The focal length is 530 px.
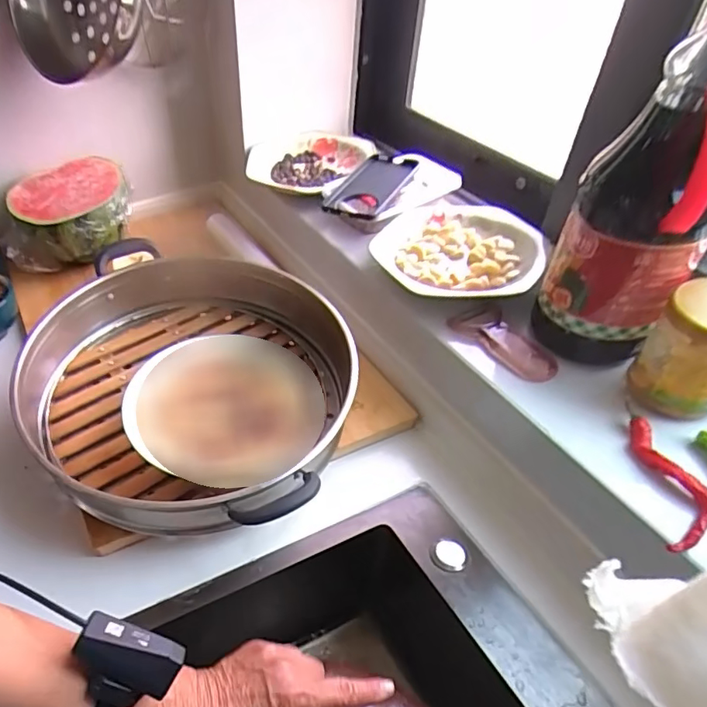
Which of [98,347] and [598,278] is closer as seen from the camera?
[598,278]

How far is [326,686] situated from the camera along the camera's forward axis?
36.9 cm

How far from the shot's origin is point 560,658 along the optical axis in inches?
18.45

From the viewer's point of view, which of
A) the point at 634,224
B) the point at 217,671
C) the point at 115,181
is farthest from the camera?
the point at 115,181

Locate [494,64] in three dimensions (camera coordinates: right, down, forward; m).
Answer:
(0.243, -0.524, 1.185)

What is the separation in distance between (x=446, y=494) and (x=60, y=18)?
831mm

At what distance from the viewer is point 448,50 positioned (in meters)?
1.04

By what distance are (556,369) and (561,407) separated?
0.05m

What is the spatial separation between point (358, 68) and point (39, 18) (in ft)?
1.57

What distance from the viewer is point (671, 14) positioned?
588mm

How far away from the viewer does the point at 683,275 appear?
0.53 metres

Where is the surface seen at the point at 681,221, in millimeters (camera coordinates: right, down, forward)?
(242, -92, 486)

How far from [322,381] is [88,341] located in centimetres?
30.8

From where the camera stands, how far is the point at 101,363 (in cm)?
63.8

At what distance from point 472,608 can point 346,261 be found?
488 millimetres

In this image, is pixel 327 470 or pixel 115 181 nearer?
pixel 327 470

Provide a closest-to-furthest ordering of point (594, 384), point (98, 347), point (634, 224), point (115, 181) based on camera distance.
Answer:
point (634, 224) < point (594, 384) < point (98, 347) < point (115, 181)

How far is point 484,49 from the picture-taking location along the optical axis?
1.14 metres

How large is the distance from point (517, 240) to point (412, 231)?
0.410ft

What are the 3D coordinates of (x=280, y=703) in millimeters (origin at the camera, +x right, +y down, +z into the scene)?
(-52, 256, 347)

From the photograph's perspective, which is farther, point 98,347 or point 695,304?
point 98,347

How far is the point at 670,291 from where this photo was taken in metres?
0.54

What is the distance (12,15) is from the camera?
0.71 metres
